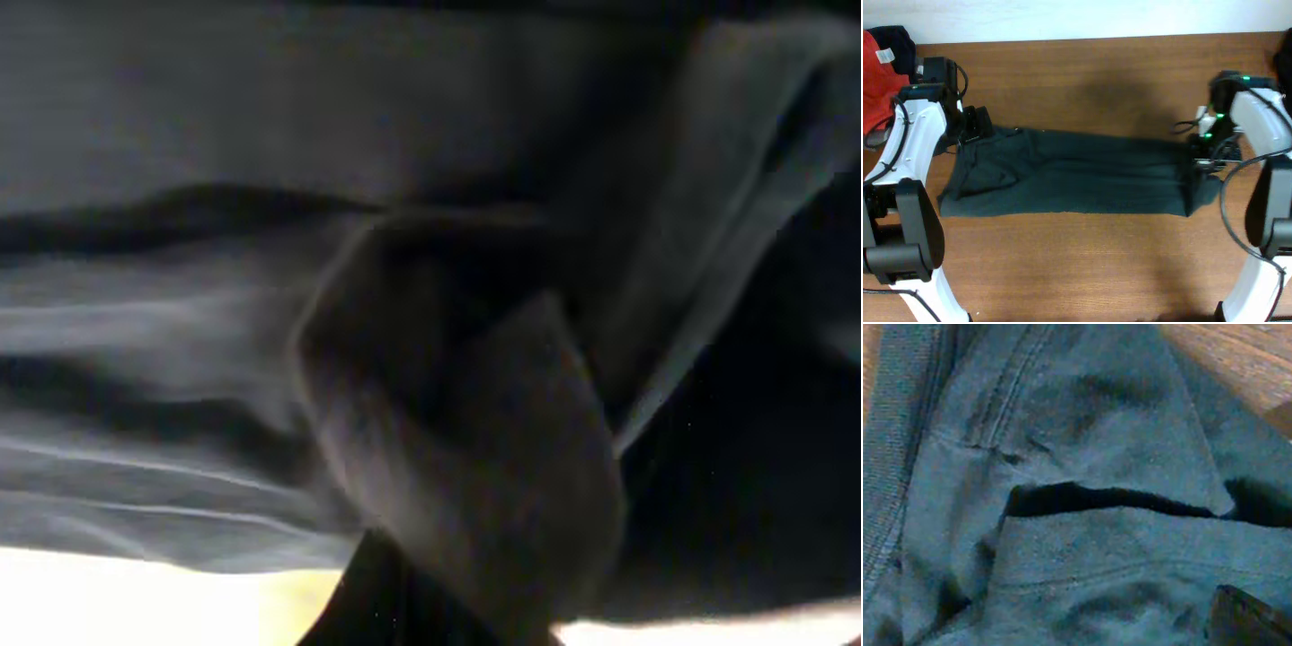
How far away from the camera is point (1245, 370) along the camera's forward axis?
17.2 cm

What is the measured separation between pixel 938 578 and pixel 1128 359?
9.8 centimetres

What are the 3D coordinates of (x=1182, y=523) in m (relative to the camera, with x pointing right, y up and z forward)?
(0.035, -0.013, 0.168)

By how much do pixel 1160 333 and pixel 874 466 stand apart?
0.11 m

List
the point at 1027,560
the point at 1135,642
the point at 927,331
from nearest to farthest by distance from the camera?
the point at 927,331 < the point at 1027,560 < the point at 1135,642

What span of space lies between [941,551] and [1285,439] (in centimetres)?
12.6

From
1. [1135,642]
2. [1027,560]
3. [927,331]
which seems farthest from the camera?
[1135,642]

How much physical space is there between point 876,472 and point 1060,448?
0.06 metres

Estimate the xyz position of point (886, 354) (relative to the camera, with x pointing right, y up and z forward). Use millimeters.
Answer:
(-62, 42, 139)

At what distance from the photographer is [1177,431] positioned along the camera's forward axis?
0.15 m

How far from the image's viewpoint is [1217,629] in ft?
0.34

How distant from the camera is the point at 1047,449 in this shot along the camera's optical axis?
0.491ft

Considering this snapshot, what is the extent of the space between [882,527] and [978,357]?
0.224ft

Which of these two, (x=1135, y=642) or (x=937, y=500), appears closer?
(x=937, y=500)

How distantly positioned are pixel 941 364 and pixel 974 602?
8.4 centimetres

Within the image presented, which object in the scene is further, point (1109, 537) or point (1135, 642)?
point (1135, 642)

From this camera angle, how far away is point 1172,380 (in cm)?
15.0

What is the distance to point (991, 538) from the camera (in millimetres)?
159

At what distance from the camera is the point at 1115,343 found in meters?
0.14

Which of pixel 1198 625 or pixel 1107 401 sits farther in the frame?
pixel 1198 625

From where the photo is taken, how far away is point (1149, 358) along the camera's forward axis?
14.7 cm

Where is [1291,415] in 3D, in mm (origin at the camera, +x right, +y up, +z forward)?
(76, 26, 181)

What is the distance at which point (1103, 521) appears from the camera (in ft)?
0.53
